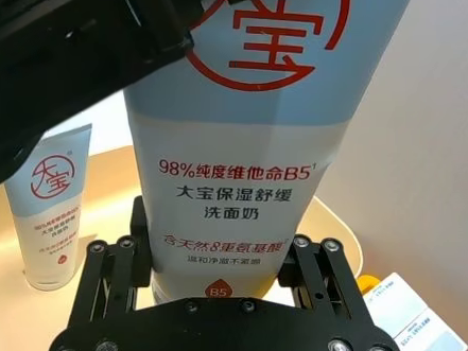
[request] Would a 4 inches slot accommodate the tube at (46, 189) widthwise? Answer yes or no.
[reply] yes
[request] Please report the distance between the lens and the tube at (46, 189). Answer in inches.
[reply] Its depth is about 12.9 inches.
